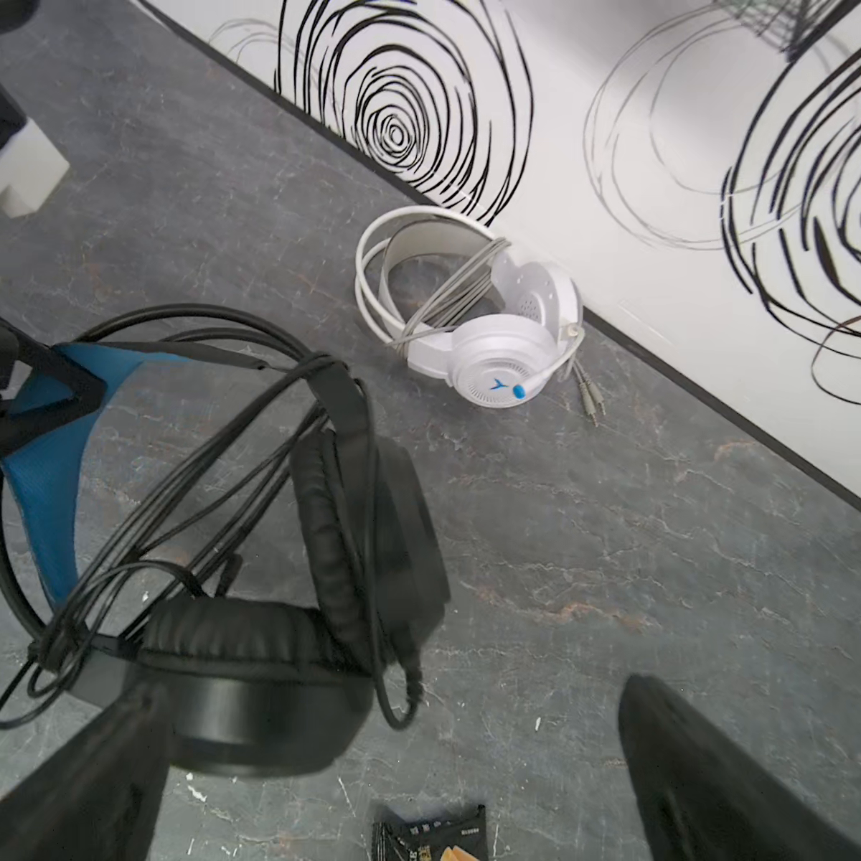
Operator: With image rows numbered from the top starting at zero, is the row number of the black headset at <265, 671> smaller than that of the white headphones at <499, 354>?
Robot: no
Operator: If a visual-servo error is the white headphones at <499, 354>'s pixel position minus the black headset at <265, 671>'s, does the x part of that error point right or left?
Robot: right
Operator: A tight bounding box around the white headphones at <499, 354> must grow to also include the black headset at <265, 671>. Which side edge has to be pushed outward, the right or left one?
Robot: left
Operator: Suppose a cable pulls the black headset at <265, 671> and the white headphones at <499, 354> toward the lens at the same speed. Does the white headphones at <499, 354> arrive first?
Robot: no
